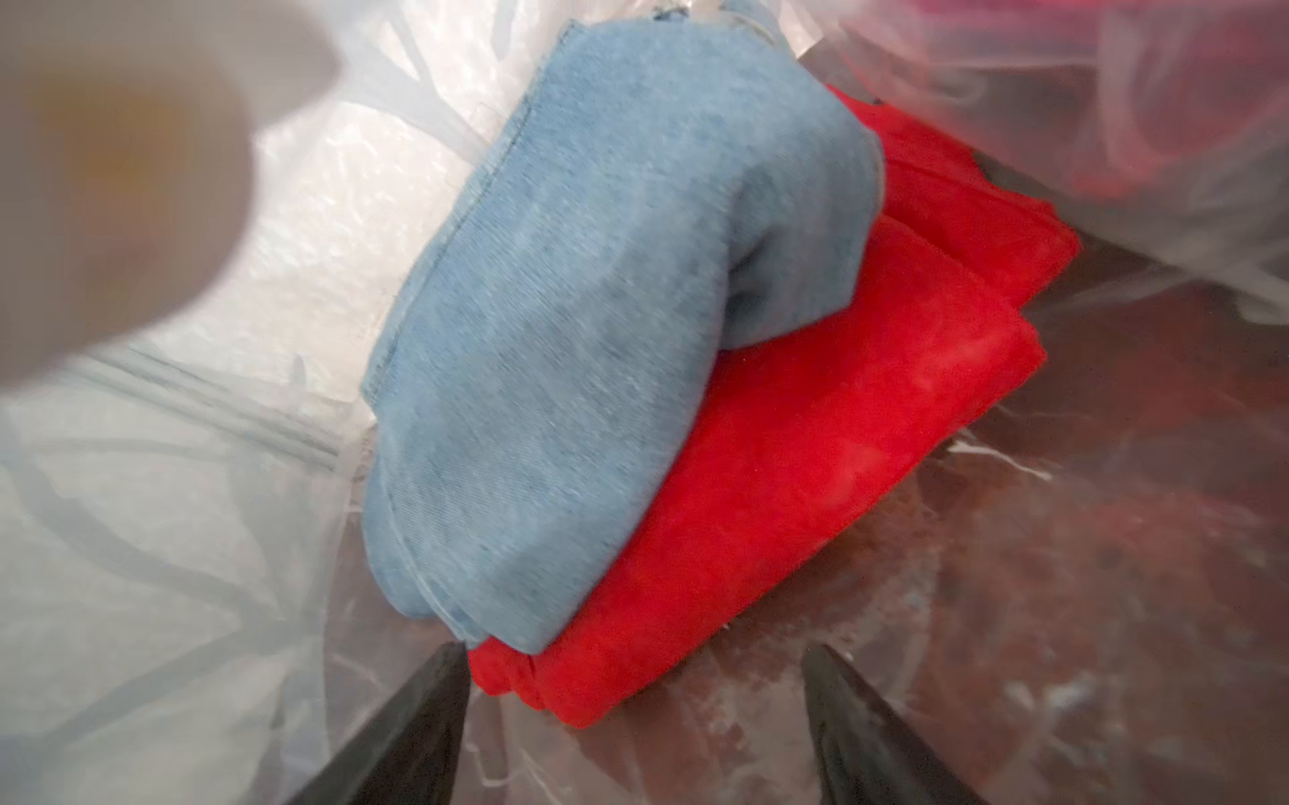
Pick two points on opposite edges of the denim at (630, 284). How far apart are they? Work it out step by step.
Physical size: about 24.7 cm
Edge pixels: (418, 616), (781, 49)
Apparent size = sqrt((781 - 418)^2 + (616 - 49)^2) = 673 px
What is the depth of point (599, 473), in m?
0.147
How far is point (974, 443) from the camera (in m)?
0.147
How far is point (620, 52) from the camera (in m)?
0.163
